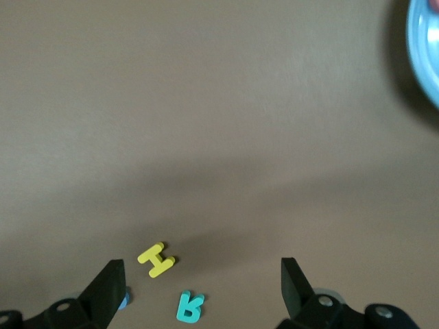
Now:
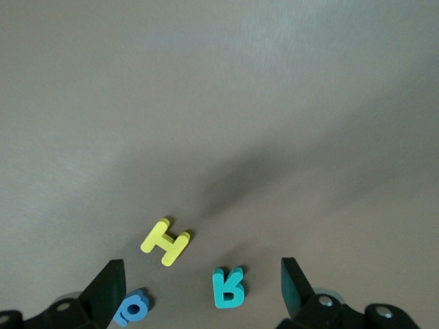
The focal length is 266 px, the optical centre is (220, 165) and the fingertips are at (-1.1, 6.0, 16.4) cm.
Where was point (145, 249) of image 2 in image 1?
[140, 260]
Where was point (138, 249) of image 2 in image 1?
[135, 258]
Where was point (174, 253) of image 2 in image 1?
[160, 270]
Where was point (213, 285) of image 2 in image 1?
[180, 301]
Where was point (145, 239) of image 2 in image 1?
[142, 253]
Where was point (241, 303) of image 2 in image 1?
[195, 321]
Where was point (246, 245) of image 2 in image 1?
[213, 280]
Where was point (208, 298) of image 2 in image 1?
[173, 310]
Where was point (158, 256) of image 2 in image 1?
[148, 268]
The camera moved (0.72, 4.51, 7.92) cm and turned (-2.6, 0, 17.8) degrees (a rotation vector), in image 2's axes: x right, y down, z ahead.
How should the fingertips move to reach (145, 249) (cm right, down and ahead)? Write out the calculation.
Match in image 1: (140, 260)
Lens distortion: small
Corrected for the turn = (140, 260) rotated by (2.6, 0, -17.8) degrees = (172, 266)
Disparity in x = 172 − 145 = 27 px
Pixels from centre = 172 − 220 = -48 px
Depth = (focal length × move right − pixels from centre × move ahead) / disparity = (266 × 0.72 − (-48) × 7.92) / 27 = (191.52 − (-380.16)) / 27 = 571.68 / 27 = 21.2 cm
Right of the camera = (x − centre x) × depth / focal length = (145 − 220) × 21.2 / 266 = -6.0 cm
Down from the camera = (y − centre y) × depth / focal length = (249 − 165) × 21.2 / 266 = 6.7 cm
Offset = (right, down, depth) − fingertips = (-6.0, 6.7, 21.2) − (-1.1, 6.0, 16.4) = (-4.9, 0.7, 4.8) cm
Between the fingers? no
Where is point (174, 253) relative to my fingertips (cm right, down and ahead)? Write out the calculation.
Match in image 1: (160, 270)
Lens distortion: small, but the point shifts too little to triangulate reliably
Estimated depth ≈ 21.7 cm
Right of the camera = (x − centre x) × depth / focal length = (174 − 220) × 21.7 / 266 = -3.8 cm
Down from the camera = (y − centre y) × depth / focal length = (253 − 165) × 21.7 / 266 = 7.2 cm
Offset = (right, down, depth) − fingertips = (-3.8, 7.2, 21.7) − (-1.1, 6.0, 16.4) = (-2.7, 1.2, 5.3) cm
Between the fingers? no
